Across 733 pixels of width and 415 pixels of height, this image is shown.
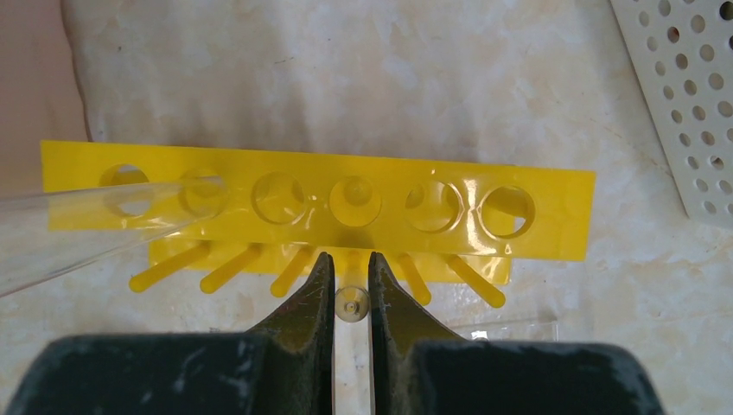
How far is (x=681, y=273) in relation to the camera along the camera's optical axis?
0.824 feet

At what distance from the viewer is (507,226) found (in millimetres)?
167

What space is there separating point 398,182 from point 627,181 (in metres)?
0.184

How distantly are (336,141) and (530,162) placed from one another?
0.127 m

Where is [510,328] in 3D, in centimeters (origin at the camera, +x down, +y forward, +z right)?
(8.1, 25.5, 9.8)

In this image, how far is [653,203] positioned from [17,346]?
442mm

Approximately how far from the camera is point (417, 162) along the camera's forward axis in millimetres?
151

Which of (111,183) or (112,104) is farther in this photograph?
(112,104)

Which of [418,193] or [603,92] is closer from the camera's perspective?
[418,193]

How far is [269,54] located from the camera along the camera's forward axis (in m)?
0.235

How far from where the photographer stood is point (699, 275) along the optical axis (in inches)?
9.89

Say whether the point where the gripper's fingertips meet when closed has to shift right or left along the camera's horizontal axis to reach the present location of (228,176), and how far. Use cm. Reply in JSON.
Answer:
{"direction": "left", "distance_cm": 5.3}

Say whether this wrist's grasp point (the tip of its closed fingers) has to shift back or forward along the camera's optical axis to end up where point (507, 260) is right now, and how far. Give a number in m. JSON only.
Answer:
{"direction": "forward", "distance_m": 0.092}

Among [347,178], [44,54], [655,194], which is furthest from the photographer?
[655,194]

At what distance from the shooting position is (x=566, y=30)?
0.234m

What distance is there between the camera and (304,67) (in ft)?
0.773

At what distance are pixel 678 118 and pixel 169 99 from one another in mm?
309

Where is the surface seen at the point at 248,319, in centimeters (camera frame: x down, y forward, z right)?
(7.4, 25.4, -8.1)

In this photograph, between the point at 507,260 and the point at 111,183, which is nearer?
the point at 111,183

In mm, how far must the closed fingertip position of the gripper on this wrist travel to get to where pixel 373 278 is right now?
29

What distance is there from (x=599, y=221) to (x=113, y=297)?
1.087 ft

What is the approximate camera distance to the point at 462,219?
0.505 ft

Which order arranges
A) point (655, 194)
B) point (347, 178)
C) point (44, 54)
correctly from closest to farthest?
1. point (347, 178)
2. point (44, 54)
3. point (655, 194)

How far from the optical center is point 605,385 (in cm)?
3.2

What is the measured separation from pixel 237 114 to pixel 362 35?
3.70 inches

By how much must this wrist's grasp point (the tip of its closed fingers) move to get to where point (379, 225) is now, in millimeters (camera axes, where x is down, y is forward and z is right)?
(-14, 6, 9)

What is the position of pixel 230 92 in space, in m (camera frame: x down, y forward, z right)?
(-0.075, 0.237, -0.087)
